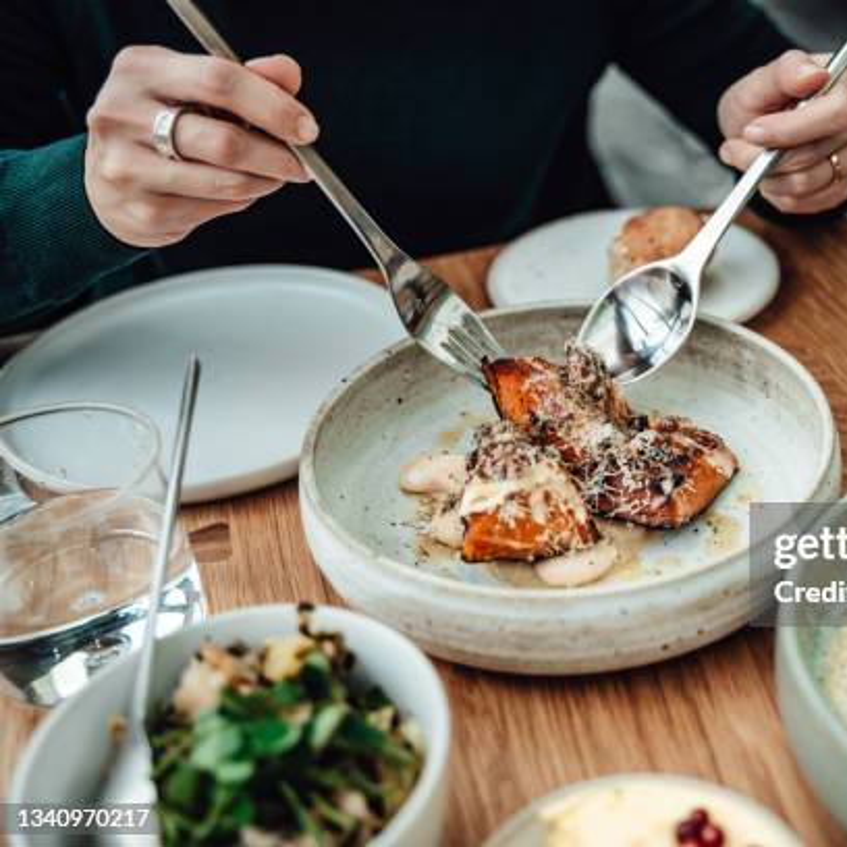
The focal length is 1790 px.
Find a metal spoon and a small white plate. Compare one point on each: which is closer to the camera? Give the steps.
Metal spoon: pixel (133, 733), depth ≈ 60.6 cm
Small white plate: pixel (588, 266), depth ≈ 99.7 cm
Compare the depths: 60.6 < 99.7
Closer: metal spoon
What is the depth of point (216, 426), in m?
0.85
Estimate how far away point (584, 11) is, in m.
1.11
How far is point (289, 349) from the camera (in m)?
0.92
